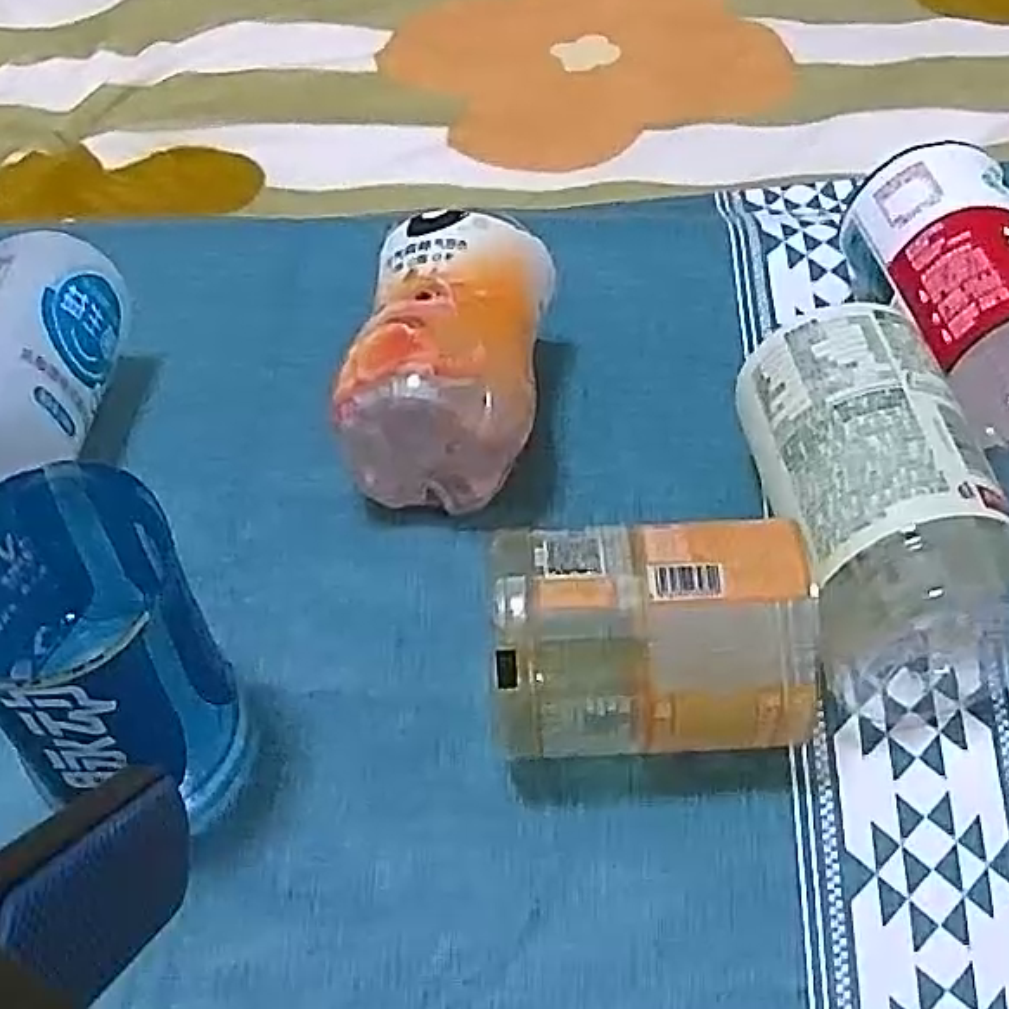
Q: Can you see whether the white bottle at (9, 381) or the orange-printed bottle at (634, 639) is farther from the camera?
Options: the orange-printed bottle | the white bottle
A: the white bottle
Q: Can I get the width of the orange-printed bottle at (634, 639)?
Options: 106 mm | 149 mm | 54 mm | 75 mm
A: 75 mm
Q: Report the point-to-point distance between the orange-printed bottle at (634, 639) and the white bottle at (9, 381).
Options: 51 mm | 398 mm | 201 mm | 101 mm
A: 201 mm
